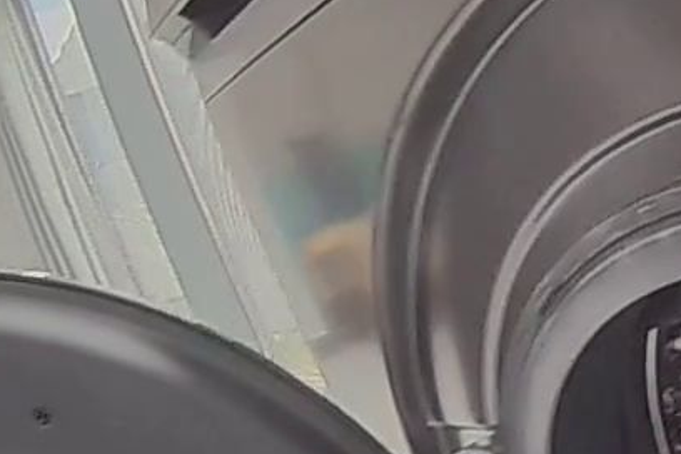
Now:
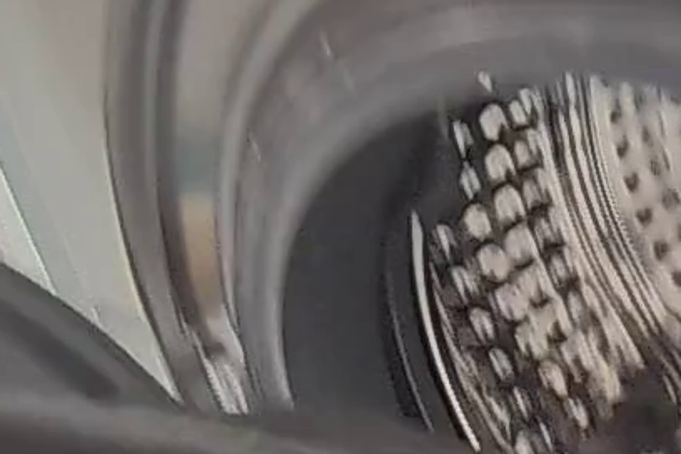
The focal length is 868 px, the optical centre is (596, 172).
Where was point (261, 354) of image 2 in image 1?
[520, 451]
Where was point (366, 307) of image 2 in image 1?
[610, 407]
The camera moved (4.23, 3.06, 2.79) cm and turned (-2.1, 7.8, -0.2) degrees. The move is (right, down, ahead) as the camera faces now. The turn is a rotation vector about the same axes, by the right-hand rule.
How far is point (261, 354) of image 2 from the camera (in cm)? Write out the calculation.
In image 1: (520, 451)
Lens distortion: too large to triangulate
Depth by eye ~ 28.2 cm
